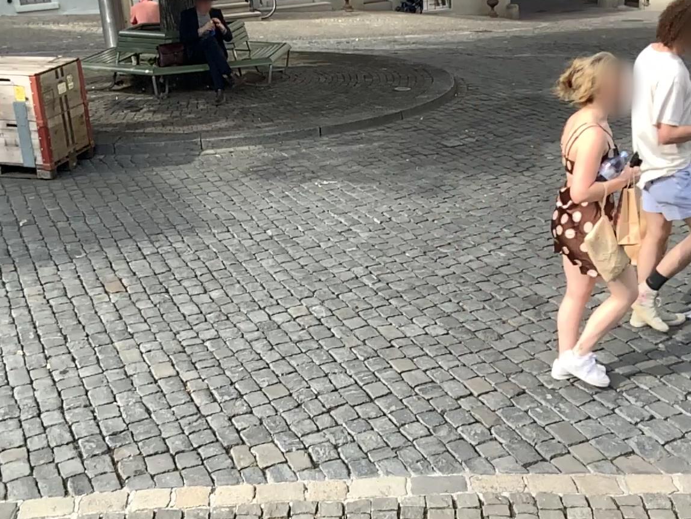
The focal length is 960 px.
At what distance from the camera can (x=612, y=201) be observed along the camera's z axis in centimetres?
450

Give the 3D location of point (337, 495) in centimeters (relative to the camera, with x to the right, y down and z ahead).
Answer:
(-4, 104, 422)

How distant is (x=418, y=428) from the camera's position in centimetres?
475

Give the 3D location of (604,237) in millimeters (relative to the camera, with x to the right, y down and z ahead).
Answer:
(1219, -102, 4576)

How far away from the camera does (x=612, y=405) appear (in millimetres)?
4919

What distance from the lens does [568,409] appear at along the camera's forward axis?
489 centimetres

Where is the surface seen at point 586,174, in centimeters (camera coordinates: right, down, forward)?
(110, -39, 444)

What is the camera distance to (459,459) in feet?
14.7

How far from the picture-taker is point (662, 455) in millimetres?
4492

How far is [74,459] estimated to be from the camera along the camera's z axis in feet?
14.9

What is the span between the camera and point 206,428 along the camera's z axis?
4.76 m

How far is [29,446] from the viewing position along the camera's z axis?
4643 mm
